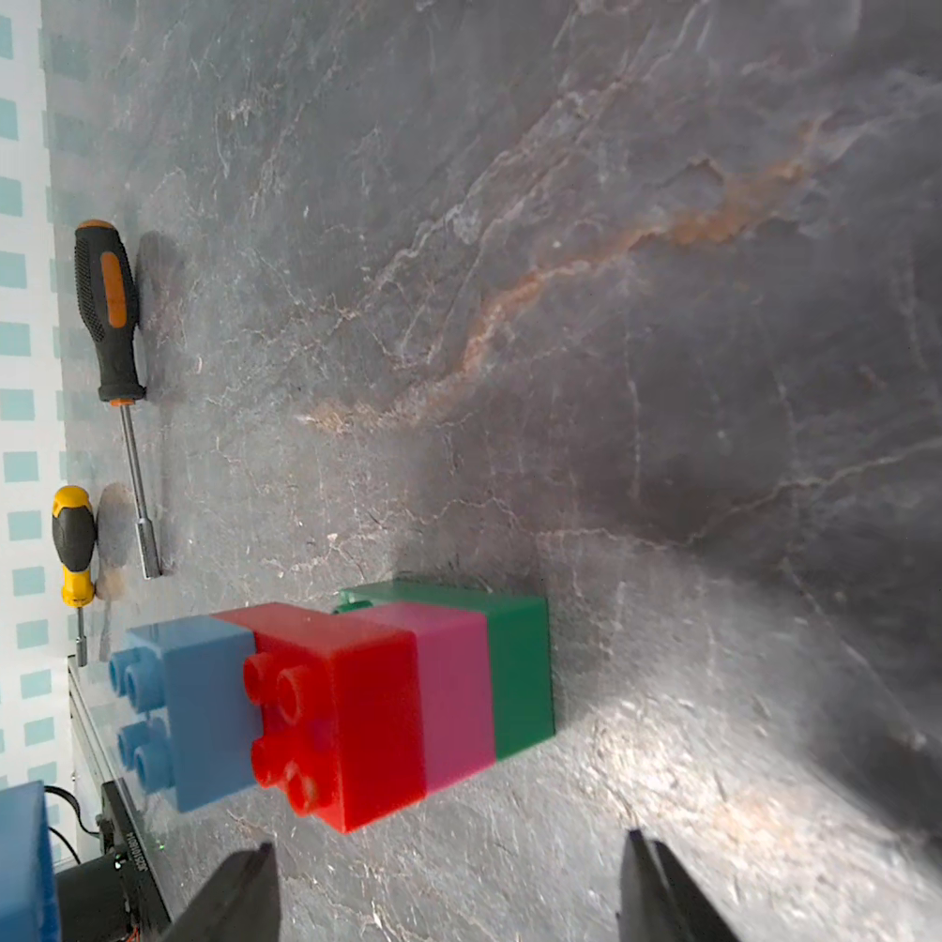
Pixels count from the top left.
After a left-right flip of the image, is the pink brick seen at (452, 630) to the right or left of the short blue brick seen at (177, 666)?

left

Relative to the short blue brick seen at (177, 666), is a leftward gripper move in the camera view a move toward or away from it?

toward

